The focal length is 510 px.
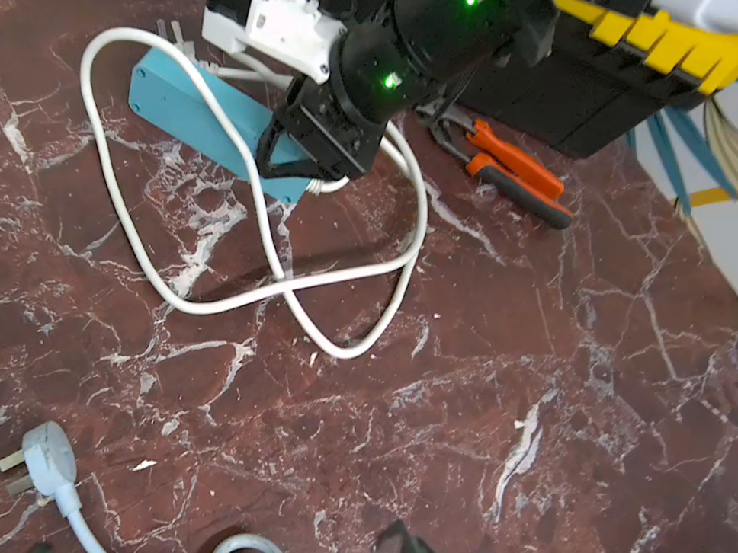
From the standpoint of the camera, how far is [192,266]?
0.369 metres

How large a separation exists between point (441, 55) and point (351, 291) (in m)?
0.191

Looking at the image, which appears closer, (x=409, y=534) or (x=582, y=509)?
(x=409, y=534)

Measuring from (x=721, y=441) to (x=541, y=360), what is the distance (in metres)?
0.192

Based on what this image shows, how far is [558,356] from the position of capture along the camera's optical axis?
1.697 ft

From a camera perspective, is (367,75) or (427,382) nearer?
(367,75)

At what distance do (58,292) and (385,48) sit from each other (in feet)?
0.836

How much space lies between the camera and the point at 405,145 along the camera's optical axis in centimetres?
49.5

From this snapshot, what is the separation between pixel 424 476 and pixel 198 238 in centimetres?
23.6

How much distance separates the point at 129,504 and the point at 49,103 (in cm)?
29.1

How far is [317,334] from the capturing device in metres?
0.395

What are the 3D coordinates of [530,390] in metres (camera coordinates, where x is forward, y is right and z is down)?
(0.485, 0.125, 0.089)

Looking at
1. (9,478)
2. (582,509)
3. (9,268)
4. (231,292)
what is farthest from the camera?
(582,509)

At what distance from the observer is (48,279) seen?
30.9cm

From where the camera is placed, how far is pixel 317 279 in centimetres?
40.6

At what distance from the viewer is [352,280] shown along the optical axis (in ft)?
1.438

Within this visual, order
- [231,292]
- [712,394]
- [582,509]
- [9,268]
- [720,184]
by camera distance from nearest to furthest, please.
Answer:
[9,268], [231,292], [582,509], [712,394], [720,184]

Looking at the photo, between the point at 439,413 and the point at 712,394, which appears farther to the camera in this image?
the point at 712,394

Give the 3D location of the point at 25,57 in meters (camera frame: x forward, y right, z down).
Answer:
(0.360, -0.278, -0.170)

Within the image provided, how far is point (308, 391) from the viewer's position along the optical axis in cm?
38.0

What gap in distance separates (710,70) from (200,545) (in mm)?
537

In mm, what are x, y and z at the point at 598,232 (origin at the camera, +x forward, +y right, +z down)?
(616, 223, -43)

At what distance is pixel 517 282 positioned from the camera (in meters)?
0.529
